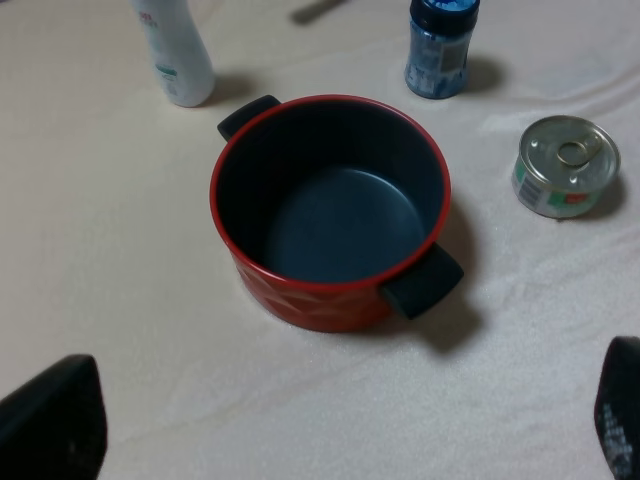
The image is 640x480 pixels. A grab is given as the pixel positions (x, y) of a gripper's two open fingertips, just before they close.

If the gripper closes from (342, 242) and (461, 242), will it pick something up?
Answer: Yes

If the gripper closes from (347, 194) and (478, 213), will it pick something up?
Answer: Yes

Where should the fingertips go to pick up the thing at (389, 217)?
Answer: [[350, 217], [460, 212]]

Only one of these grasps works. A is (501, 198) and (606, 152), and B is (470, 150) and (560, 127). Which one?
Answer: A

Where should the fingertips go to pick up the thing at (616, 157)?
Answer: [[498, 154], [620, 201]]

